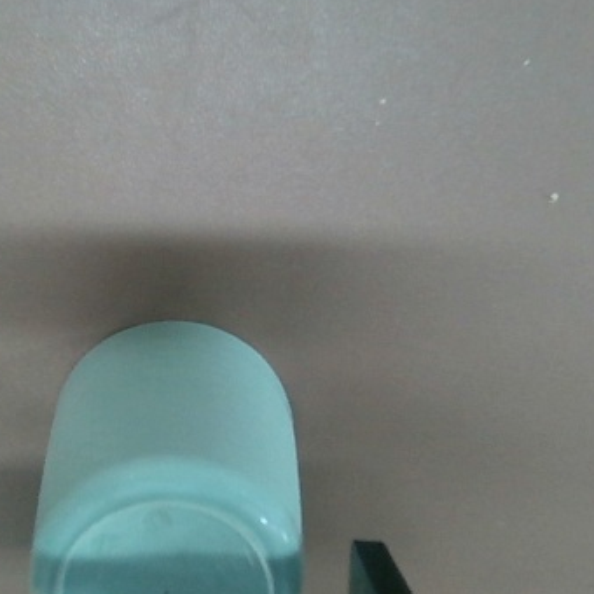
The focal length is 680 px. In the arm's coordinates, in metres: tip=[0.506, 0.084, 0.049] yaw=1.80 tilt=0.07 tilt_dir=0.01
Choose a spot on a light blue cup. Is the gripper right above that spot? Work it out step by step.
Light blue cup: pixel (168, 552)
Where the gripper would land: (157, 556)
Error right in the image ≈ 0.005 m
Error up in the image ≈ 0.018 m
Image right, in the arm's axes = (cos(yaw), sin(yaw)) = (cos(1.80), sin(1.80)) = (-0.227, 0.974)
Image up, in the arm's axes = (-sin(yaw), cos(yaw)) = (-0.974, -0.227)
Move = error right × image right + error up × image up = 0.005 × (-0.227, 0.974) + 0.018 × (-0.974, -0.227) = (-0.019, 0.001) m
Target = tip + move = (0.506, 0.084) + (-0.019, 0.001) = (0.487, 0.085) m
Length of the move = √((-0.019)² + 0.001²) = 0.019 m
Lined up (within 0.02 m)? 0.019 < 0.02, so yes
